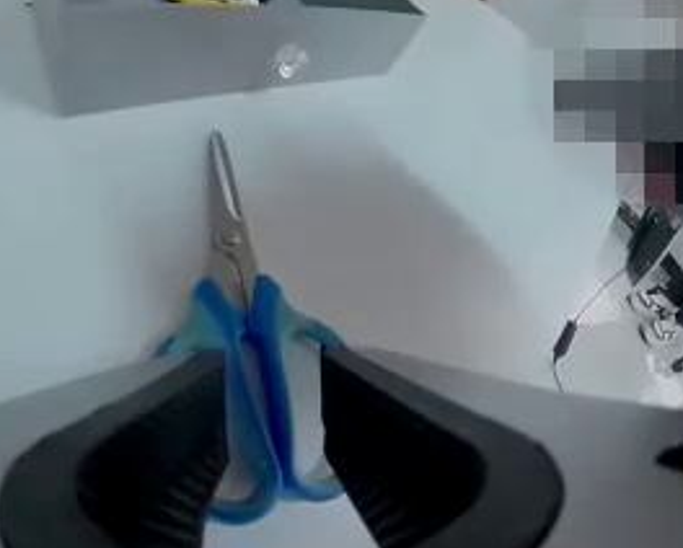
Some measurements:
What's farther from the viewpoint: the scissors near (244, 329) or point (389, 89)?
point (389, 89)

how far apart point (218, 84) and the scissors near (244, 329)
126 mm

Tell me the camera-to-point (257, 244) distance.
160 mm

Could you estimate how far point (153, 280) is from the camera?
133 mm

